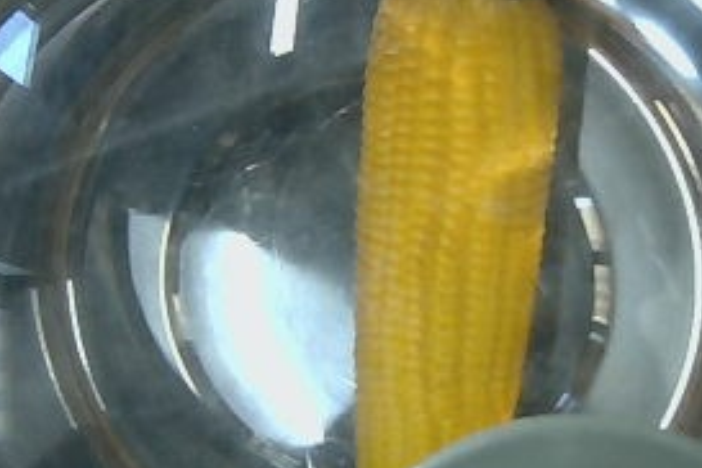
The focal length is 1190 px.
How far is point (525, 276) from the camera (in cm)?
28.2
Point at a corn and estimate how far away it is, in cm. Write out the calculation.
Pixel: (466, 55)
Edges: (357, 233), (542, 246)
Size in the image = sqrt((542 - 357)**2 + (246 - 233)**2) = 185 px
Actual size ~ 4.3 cm
Distance = focal length * actual size / size in the image = 1190 * 4.3 / 185 = 27.7 cm
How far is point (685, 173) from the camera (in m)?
0.27
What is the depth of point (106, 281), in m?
0.28
